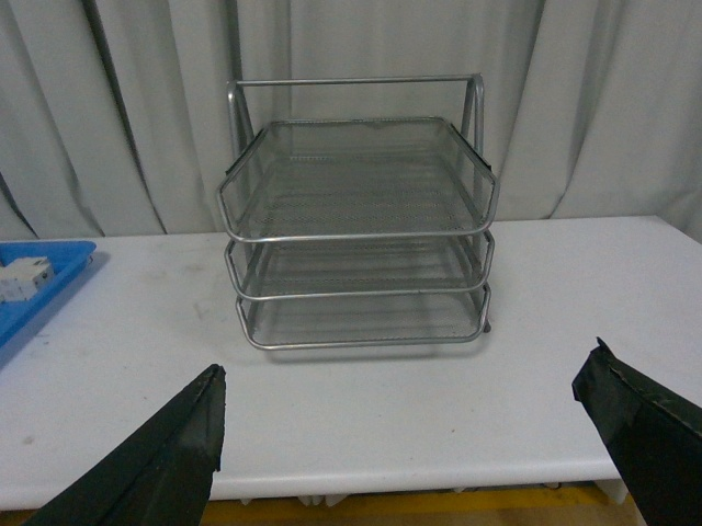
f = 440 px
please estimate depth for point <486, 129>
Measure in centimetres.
67.5

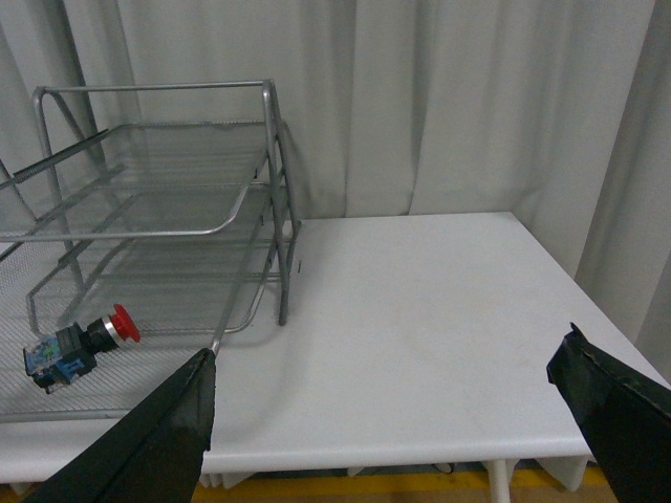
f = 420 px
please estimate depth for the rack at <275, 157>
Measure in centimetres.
51.0

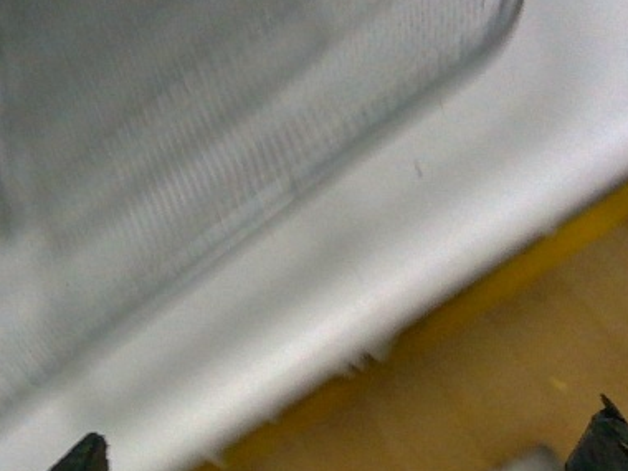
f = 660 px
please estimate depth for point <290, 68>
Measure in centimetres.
31.4

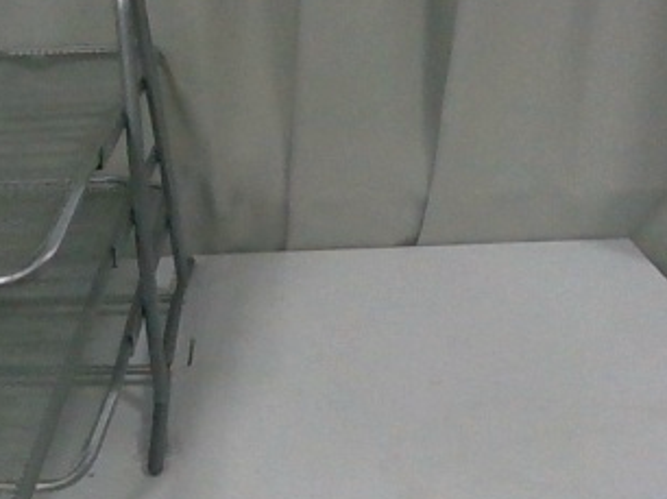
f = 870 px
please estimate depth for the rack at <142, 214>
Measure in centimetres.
51.8

